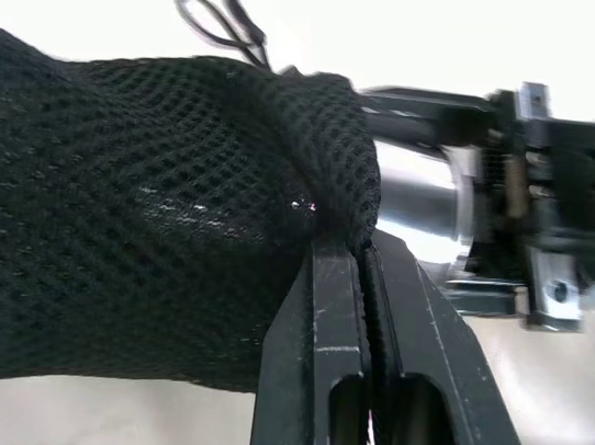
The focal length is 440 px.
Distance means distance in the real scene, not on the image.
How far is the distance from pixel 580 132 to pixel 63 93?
13.2 centimetres

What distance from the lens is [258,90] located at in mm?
105

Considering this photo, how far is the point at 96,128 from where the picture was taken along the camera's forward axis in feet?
0.297

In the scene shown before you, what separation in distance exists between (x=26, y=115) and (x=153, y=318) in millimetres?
49

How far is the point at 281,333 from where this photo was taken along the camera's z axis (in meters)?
0.063

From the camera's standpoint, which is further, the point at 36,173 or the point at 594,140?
the point at 594,140

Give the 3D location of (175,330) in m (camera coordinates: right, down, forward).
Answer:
(-0.028, 0.025, 0.101)

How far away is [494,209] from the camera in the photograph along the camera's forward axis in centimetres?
12.8

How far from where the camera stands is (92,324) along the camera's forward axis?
0.307 ft

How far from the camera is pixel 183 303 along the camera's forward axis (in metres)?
0.097

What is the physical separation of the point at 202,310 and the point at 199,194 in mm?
27

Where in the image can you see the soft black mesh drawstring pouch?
(145, 208)

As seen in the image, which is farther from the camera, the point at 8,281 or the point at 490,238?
the point at 490,238

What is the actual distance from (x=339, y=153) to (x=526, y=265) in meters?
0.065

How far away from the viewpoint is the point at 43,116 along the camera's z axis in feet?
0.290

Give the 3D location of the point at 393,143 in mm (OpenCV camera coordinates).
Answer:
(28, -23, 126)

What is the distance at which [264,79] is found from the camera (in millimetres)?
109
